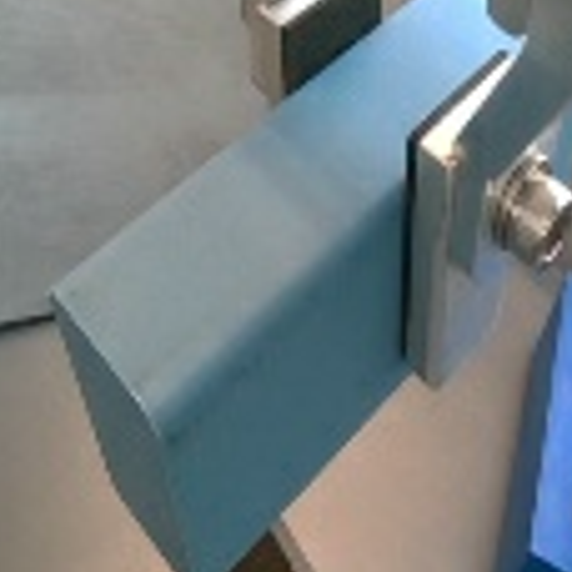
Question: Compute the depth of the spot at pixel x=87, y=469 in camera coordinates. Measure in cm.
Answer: 33.8 centimetres.

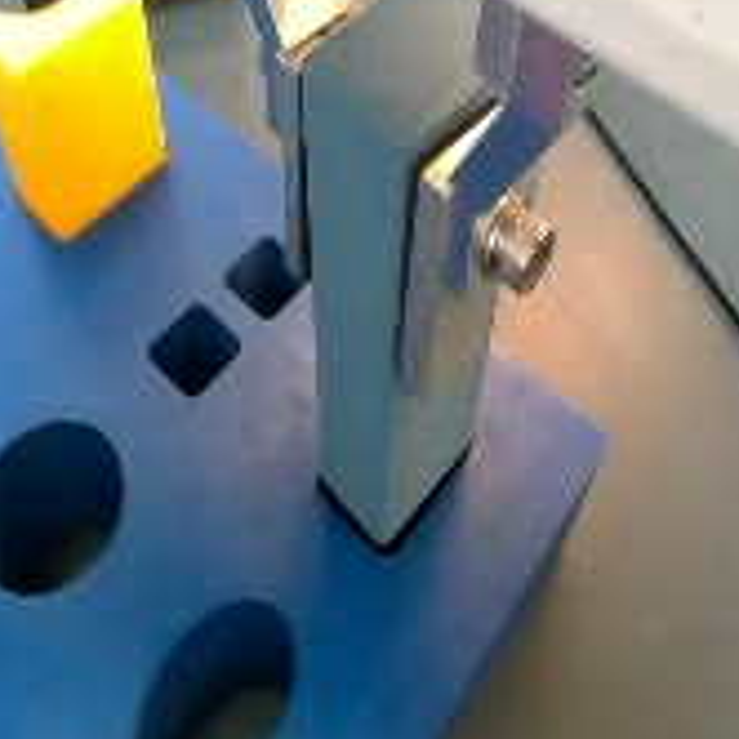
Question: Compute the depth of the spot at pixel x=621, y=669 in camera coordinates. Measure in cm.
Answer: 22.9 centimetres.

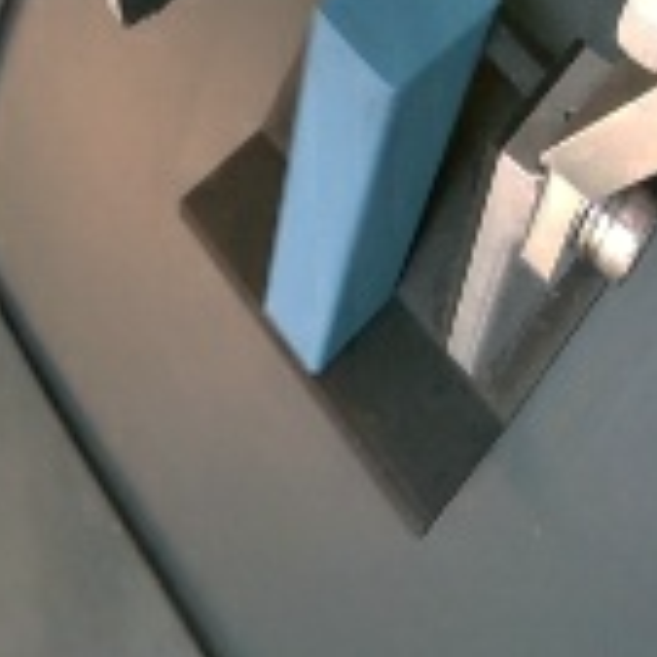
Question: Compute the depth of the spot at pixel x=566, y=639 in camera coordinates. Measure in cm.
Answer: 25.9 centimetres.

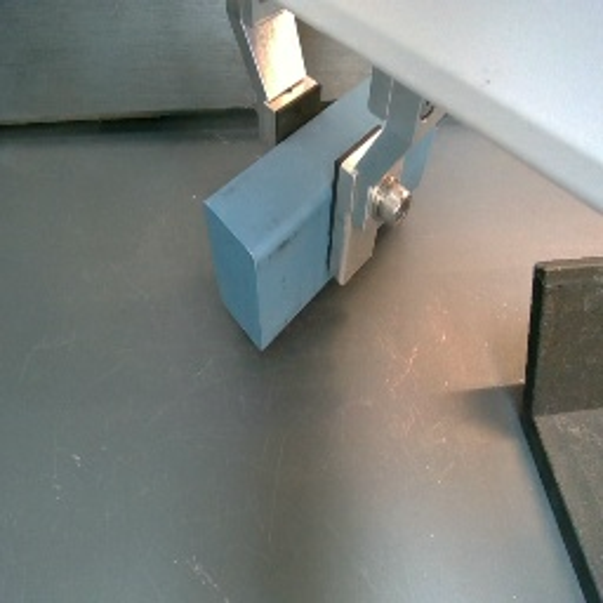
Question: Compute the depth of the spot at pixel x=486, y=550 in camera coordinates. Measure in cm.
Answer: 11.6 centimetres.

